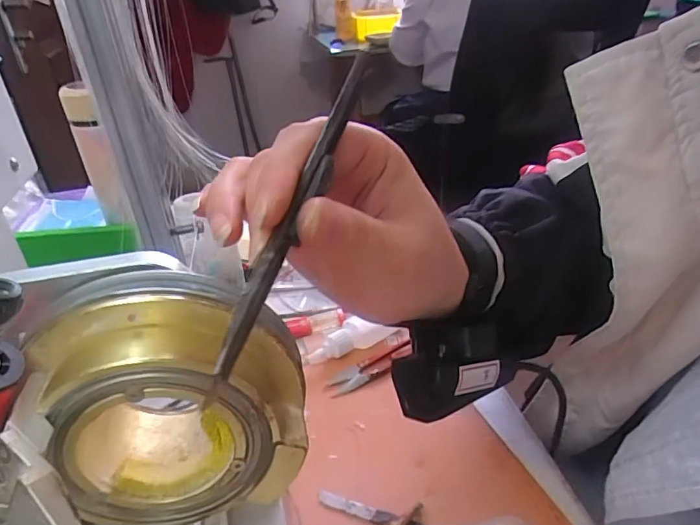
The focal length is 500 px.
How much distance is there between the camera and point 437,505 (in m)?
0.33

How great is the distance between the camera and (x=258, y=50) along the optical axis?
1.89m

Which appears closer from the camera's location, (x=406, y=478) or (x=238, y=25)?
(x=406, y=478)

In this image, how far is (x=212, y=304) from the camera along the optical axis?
7.85 inches

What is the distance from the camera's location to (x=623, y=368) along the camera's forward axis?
12.16 inches

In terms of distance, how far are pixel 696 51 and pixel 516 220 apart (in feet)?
0.39

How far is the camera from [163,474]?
0.22 m

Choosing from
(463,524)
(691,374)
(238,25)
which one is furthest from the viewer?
(238,25)

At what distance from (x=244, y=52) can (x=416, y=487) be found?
6.018 ft

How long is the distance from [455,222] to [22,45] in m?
1.05

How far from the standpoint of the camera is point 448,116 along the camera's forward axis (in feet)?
3.99

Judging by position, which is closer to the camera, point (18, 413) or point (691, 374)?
point (18, 413)

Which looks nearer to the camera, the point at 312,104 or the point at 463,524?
the point at 463,524

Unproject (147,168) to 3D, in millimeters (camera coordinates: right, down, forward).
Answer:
(-145, -67, 360)

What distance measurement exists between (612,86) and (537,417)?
0.30 meters

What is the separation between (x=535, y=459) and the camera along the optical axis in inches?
14.02

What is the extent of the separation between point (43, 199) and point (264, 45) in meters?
1.42

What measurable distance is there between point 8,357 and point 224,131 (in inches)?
74.98

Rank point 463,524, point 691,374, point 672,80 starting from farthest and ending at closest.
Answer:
point 463,524 > point 691,374 > point 672,80

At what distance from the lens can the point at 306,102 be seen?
2.18 metres

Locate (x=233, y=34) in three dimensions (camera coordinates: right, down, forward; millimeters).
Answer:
(-412, -807, 1787)

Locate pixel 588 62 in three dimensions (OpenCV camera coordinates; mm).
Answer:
(106, -88, 223)

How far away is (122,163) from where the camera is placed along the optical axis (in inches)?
13.82
